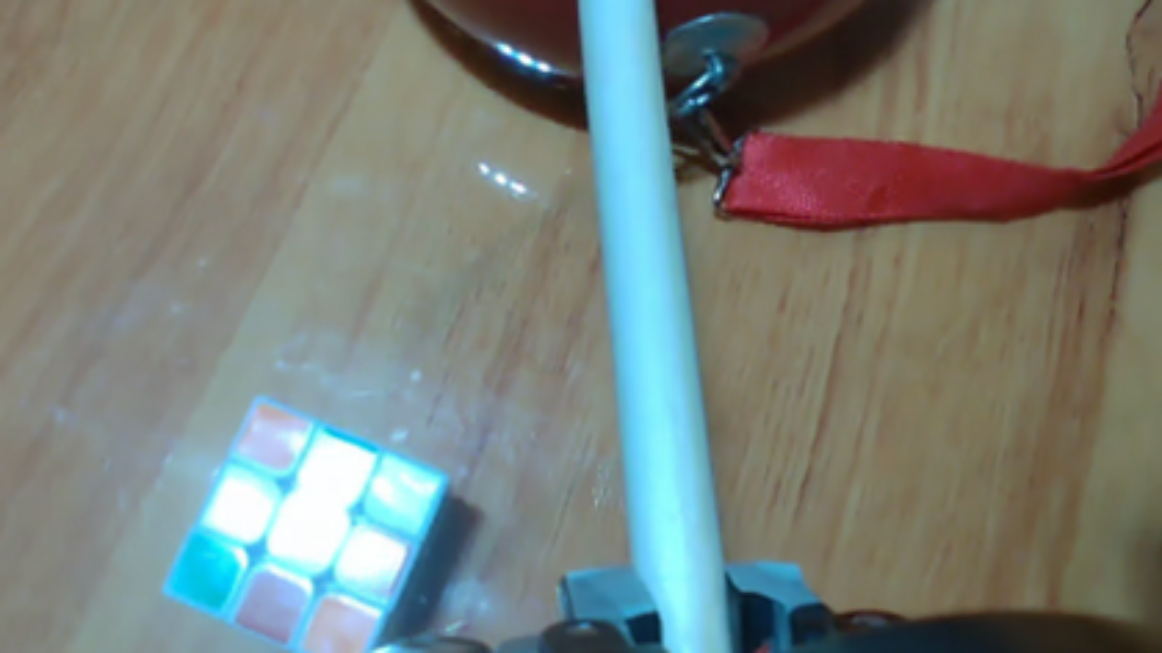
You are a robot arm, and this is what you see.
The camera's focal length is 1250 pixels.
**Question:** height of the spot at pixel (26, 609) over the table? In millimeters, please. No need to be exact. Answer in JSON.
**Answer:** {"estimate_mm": 0}

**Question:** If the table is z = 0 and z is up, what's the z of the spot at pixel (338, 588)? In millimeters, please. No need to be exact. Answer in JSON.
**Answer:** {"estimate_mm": 57}

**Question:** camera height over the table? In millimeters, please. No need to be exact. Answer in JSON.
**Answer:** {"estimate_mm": 371}

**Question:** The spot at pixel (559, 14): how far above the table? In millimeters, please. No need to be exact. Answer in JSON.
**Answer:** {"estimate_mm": 67}

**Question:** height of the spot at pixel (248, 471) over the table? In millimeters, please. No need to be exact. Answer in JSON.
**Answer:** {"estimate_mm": 56}

